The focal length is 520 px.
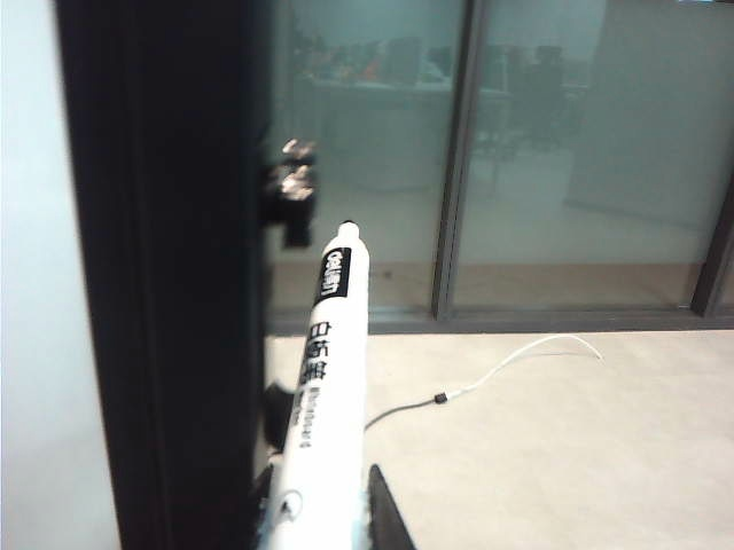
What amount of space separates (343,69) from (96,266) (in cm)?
154.6

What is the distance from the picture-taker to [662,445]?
1.43 meters

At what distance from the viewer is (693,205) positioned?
71.51 inches

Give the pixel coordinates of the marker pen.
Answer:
(334, 367)

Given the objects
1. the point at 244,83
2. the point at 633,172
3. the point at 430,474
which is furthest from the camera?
the point at 633,172

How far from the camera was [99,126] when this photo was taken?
92 millimetres

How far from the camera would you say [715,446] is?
1429mm

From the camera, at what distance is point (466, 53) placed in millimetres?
1526

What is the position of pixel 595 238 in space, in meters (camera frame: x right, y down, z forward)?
(0.777, -0.120, 1.831)

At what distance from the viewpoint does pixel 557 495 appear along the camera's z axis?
48.61 inches

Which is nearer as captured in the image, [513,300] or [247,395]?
[247,395]

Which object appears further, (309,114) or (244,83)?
(309,114)

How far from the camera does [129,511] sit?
0.420ft

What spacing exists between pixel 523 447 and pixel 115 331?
1.43 metres

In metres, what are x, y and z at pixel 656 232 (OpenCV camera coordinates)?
(0.995, -0.145, 1.845)

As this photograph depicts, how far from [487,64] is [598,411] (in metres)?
1.08

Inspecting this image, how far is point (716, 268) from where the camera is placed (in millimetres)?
1891

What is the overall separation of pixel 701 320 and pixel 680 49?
39.23 inches
